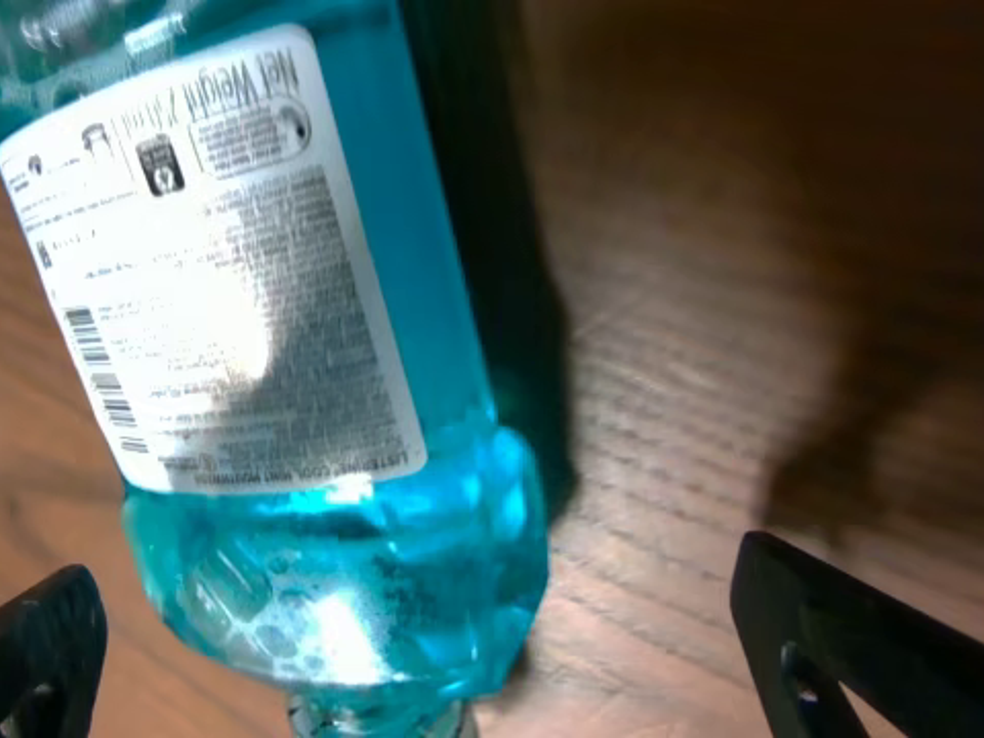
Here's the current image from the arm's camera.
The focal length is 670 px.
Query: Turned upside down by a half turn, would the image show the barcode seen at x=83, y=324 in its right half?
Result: yes
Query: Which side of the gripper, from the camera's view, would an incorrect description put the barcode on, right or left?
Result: right
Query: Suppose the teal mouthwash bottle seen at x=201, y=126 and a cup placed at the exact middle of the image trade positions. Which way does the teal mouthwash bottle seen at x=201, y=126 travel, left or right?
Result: right
